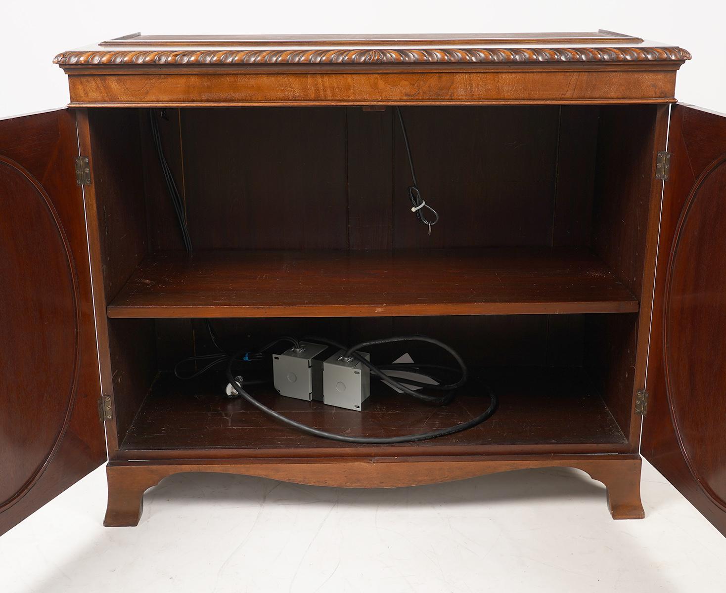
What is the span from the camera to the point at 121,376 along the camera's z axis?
5.66ft

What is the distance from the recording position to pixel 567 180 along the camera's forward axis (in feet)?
6.61

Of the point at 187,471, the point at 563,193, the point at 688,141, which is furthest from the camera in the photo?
the point at 563,193

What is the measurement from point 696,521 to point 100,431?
1245 mm

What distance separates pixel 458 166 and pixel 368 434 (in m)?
0.70

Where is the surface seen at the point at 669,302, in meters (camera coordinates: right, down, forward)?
(0.57, 0.01, 1.52)

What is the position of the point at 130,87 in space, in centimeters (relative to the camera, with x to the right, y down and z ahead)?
(-42, -38, 147)

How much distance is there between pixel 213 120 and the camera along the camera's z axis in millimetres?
1971

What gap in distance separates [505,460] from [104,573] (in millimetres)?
822

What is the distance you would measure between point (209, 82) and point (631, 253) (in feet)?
2.99

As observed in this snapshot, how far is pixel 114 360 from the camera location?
167cm

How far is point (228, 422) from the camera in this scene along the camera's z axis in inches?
72.3

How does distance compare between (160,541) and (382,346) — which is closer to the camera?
(160,541)

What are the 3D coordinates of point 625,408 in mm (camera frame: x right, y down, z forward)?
(559, 240, 1736)

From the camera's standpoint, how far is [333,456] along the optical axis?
1.71 m

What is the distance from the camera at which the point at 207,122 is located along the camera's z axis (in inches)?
77.6

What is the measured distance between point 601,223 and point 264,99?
890 millimetres

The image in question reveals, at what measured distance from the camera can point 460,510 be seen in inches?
68.7

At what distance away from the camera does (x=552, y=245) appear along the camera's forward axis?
2059 mm

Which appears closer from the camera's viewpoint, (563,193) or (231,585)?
(231,585)

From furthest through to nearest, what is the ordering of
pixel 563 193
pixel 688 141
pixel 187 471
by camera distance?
1. pixel 563 193
2. pixel 187 471
3. pixel 688 141

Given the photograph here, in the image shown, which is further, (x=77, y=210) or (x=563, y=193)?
(x=563, y=193)

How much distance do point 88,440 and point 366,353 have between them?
67cm
